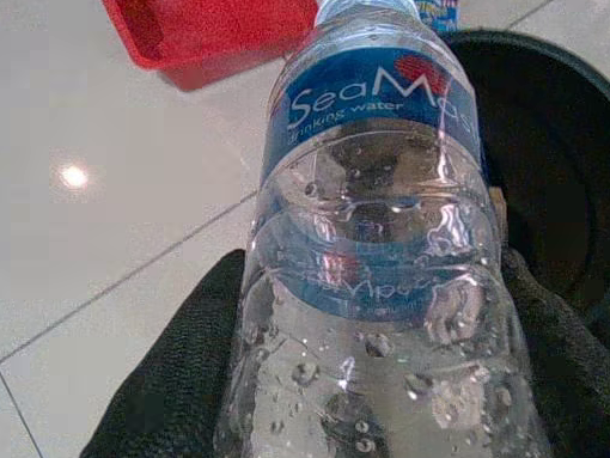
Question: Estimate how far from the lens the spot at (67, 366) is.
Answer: 68.5 centimetres.

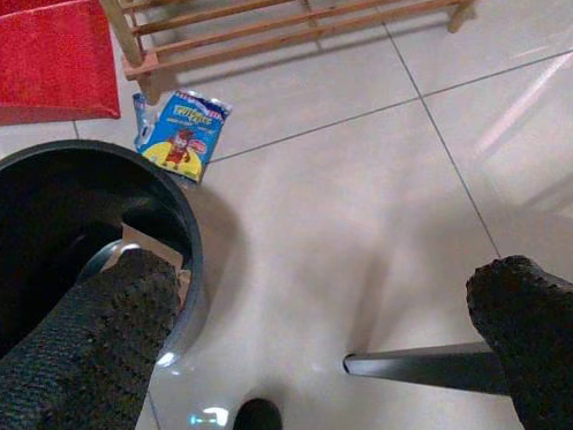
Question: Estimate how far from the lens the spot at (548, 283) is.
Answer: 8.2 centimetres.

